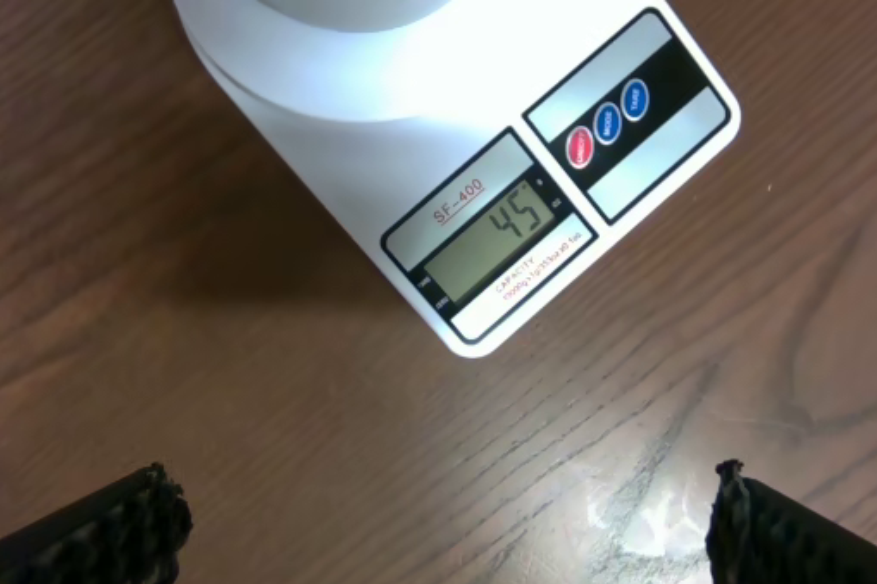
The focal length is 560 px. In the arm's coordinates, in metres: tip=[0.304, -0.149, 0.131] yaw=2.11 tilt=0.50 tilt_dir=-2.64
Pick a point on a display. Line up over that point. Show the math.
Display: at (495, 233)
Where the gripper would land: (442, 405)
Offset right in the image ≈ 0.019 m
Offset up in the image ≈ 0.069 m
Image right, in the arm's axes = (cos(yaw), sin(yaw)) = (cos(2.11), sin(2.11)) = (-0.513, 0.858)
Image up, in the arm's axes = (-sin(yaw), cos(yaw)) = (-0.858, -0.513)
Move = offset right · image right + offset up · image up = 0.019 · (-0.513, 0.858) + 0.069 · (-0.858, -0.513) = (-0.069, -0.019) m
Goal = tip + move = (0.304, -0.149) + (-0.069, -0.019) = (0.235, -0.168) m
Distance to move = √((-0.069)² + (-0.019)²) = 0.072 m
Lined up before moving (within 0.02 m)? 0.072 ≥ 0.02, so no
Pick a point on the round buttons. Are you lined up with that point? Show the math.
Round buttons: at (607, 121)
Where the gripper would land: (442, 405)
Offset right in the image ≈ 0.062 m
Offset up in the image ≈ 0.113 m
Image right, in the arm's axes = (cos(yaw), sin(yaw)) = (cos(2.11), sin(2.11)) = (-0.513, 0.858)
Image up, in the arm's axes = (-sin(yaw), cos(yaw)) = (-0.858, -0.513)
Move = offset right · image right + offset up · image up = 0.062 · (-0.513, 0.858) + 0.113 · (-0.858, -0.513) = (-0.129, -0.005) m
Goal = tip + move = (0.304, -0.149) + (-0.129, -0.005) = (0.175, -0.154) m
Distance to move = √((-0.129)² + (-0.005)²) = 0.129 m
Lined up (within 0.02 m)? 0.129 ≥ 0.02, so no
